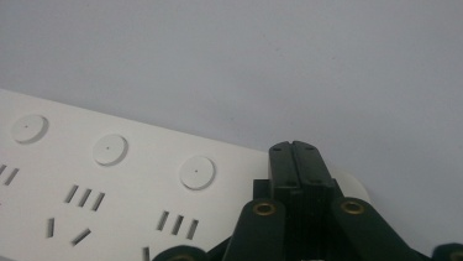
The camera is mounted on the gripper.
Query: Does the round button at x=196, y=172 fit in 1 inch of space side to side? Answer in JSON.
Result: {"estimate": true}
